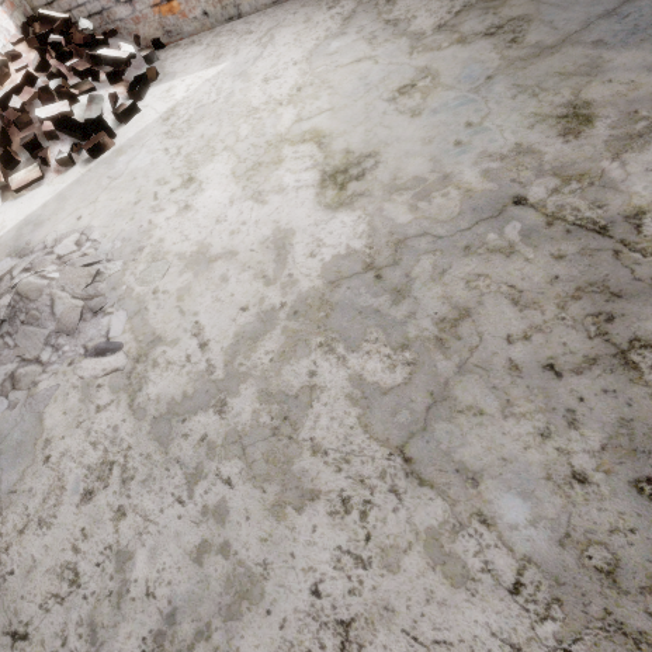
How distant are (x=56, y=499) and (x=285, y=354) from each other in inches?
46.2

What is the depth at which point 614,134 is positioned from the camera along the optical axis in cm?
219

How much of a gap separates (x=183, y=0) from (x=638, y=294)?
174 inches

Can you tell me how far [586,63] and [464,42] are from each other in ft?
2.52

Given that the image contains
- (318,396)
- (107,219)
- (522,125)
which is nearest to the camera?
(318,396)

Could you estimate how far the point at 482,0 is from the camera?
322 cm

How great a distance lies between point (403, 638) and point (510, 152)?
6.98 feet

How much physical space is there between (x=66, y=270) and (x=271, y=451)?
5.77 feet

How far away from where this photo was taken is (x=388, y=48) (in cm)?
322

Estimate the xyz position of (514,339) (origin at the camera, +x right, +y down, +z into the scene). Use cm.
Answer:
(69, 6, 171)

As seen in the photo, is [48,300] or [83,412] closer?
[83,412]

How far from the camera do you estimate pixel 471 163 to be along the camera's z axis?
2336 millimetres

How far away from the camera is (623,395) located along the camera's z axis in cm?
150

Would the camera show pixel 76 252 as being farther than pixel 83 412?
Yes

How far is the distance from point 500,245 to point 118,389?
6.06ft

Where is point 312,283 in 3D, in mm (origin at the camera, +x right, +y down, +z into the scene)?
(-70, -192, 2154)

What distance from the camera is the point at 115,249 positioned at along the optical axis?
277 cm

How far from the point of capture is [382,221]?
2268mm

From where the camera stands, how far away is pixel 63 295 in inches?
97.4

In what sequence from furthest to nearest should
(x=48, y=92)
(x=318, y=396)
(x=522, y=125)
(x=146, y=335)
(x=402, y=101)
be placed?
1. (x=48, y=92)
2. (x=402, y=101)
3. (x=522, y=125)
4. (x=146, y=335)
5. (x=318, y=396)

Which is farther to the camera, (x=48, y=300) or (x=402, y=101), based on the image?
(x=402, y=101)

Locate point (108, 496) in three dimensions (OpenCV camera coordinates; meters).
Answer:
(-0.90, 0.71, 1.75)

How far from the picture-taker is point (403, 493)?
1.47 meters
